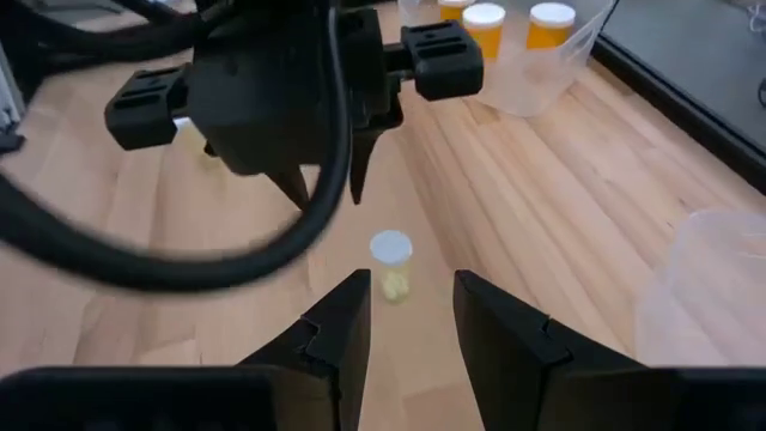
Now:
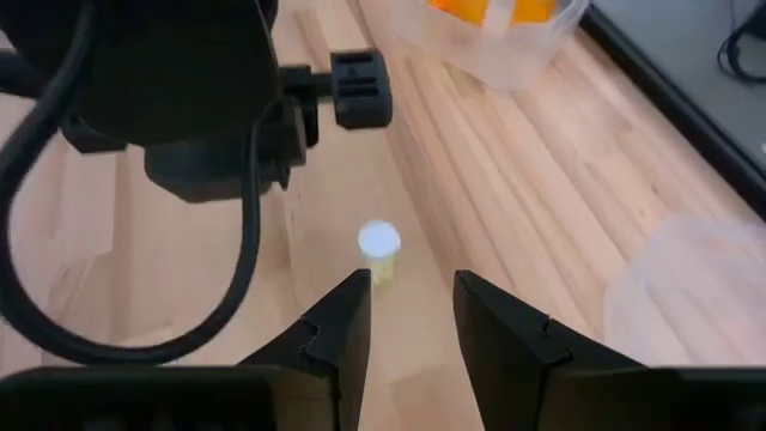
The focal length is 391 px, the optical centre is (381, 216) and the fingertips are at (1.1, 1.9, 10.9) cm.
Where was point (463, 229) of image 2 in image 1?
[478, 241]
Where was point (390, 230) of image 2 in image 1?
[402, 239]
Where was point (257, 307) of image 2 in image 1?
[276, 319]
